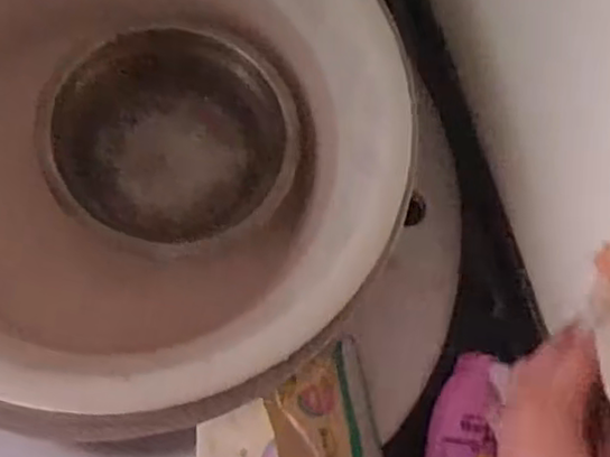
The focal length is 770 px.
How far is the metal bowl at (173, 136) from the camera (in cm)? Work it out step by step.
Opposite edges: (48, 136), (300, 136)
Actual size ≈ 17.7 cm
Apparent size = 300 − 48 = 252 px
Distance from the camera = focal length × actual size / apparent size = 770 × 17.7 / 252 = 54.1 cm
